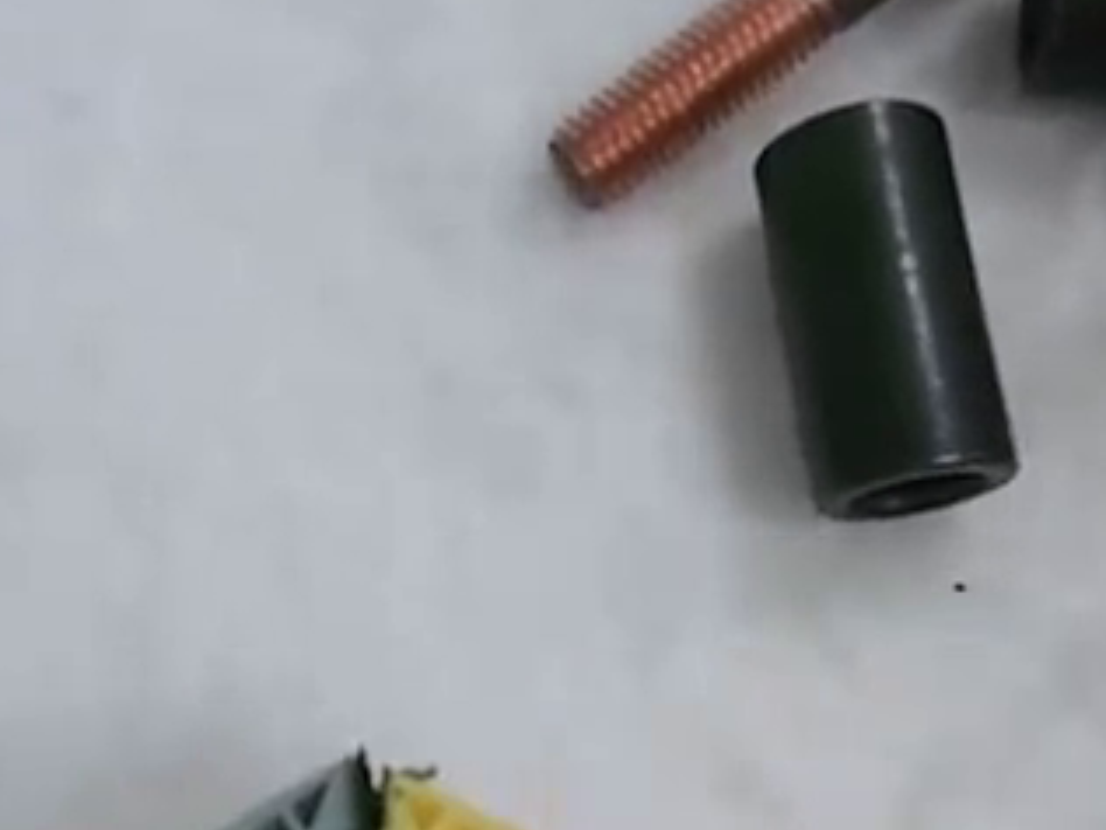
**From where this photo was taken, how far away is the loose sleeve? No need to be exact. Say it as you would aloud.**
fourteen centimetres

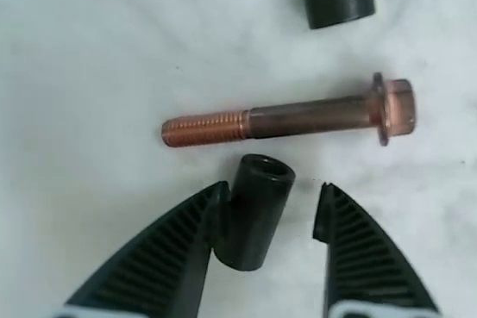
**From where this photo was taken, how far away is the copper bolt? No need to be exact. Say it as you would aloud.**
twelve centimetres

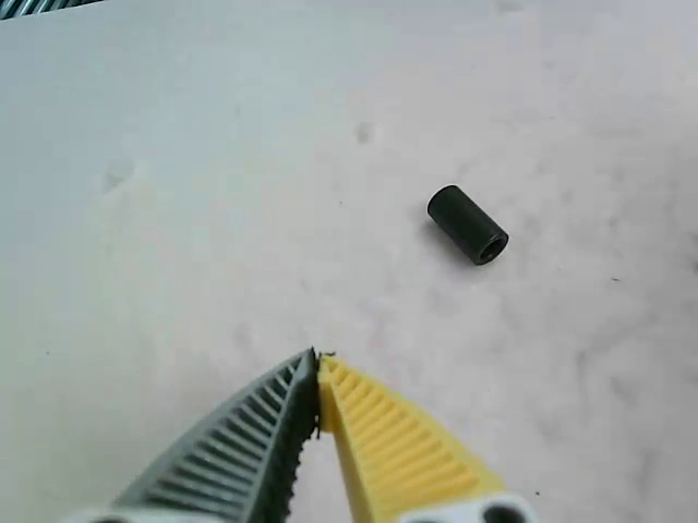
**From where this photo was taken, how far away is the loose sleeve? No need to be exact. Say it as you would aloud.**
twenty centimetres

